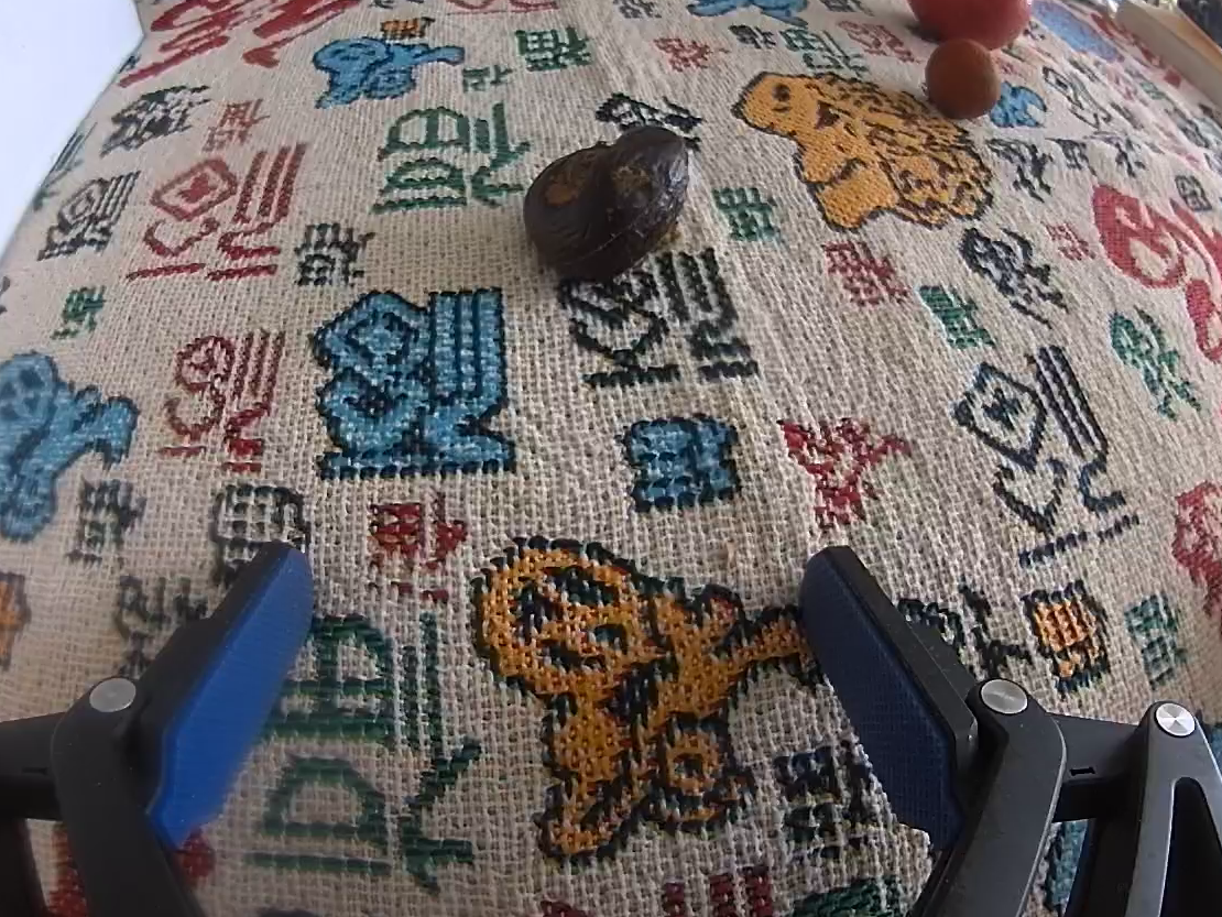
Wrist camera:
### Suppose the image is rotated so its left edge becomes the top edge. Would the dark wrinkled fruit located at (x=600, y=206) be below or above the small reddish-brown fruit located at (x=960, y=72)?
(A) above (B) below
(A)

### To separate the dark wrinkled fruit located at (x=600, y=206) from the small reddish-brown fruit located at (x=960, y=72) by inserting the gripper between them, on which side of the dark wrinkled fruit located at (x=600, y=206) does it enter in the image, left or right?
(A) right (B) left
(A)

